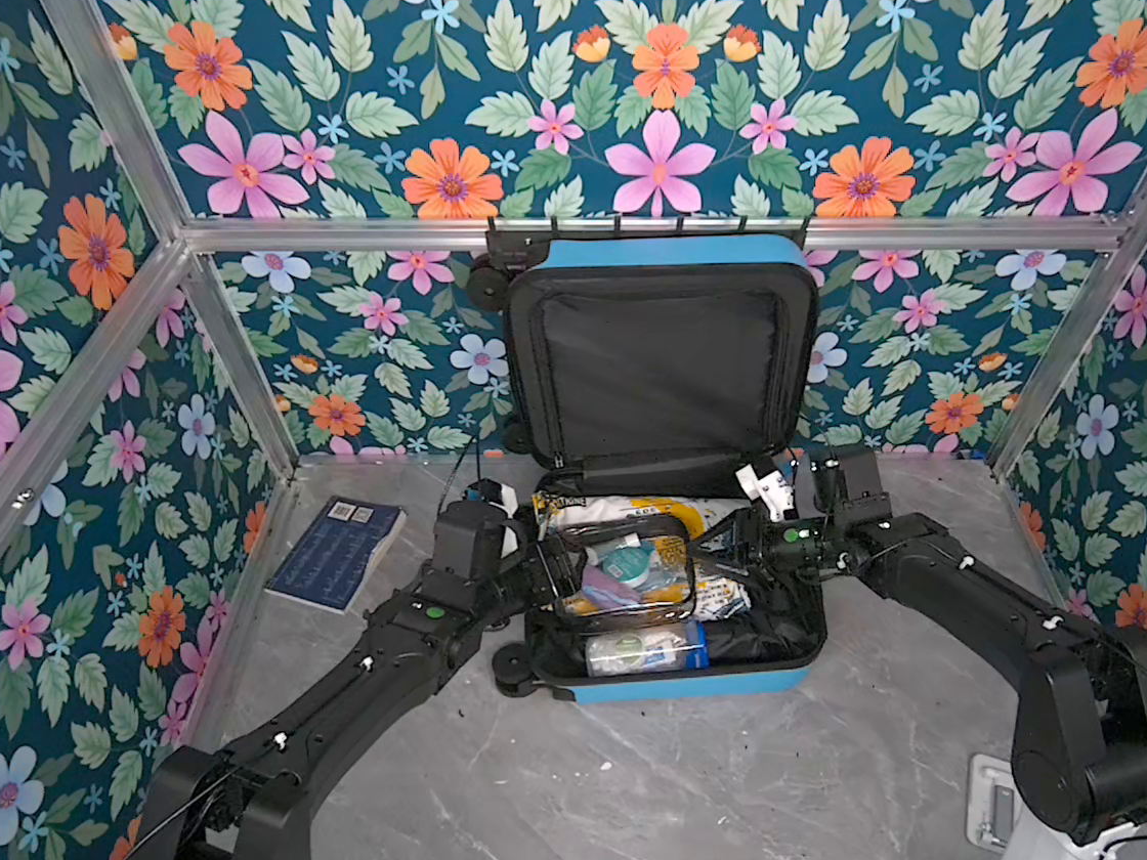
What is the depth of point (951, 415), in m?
1.207
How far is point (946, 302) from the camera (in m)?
1.043
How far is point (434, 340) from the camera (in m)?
1.085
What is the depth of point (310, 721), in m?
0.501
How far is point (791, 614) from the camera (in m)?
0.977
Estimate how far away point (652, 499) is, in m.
1.039
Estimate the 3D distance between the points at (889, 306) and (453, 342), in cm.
61.9
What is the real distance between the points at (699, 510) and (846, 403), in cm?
34.0
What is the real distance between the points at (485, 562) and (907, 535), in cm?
38.5
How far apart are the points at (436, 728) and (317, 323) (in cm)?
58.7
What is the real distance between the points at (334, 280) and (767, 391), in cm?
59.8
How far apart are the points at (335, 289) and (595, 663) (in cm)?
61.5
